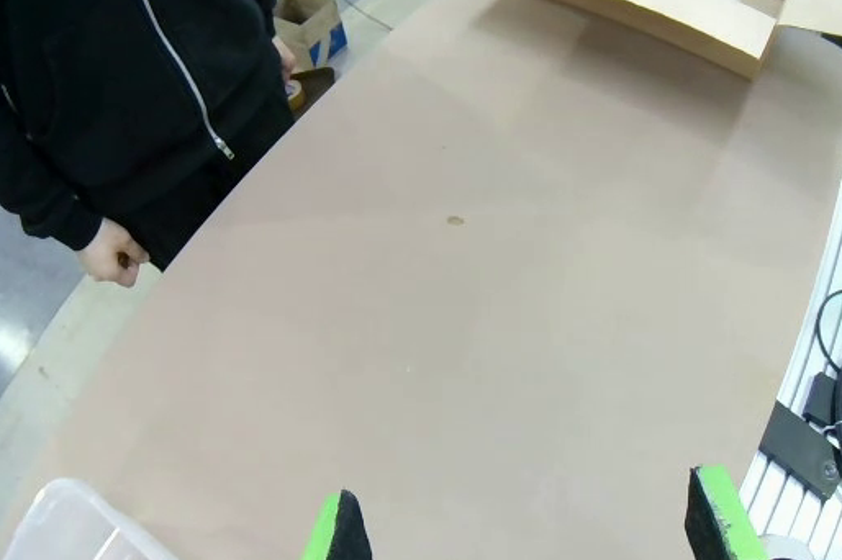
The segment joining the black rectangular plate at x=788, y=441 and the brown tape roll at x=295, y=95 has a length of 185.5 cm.
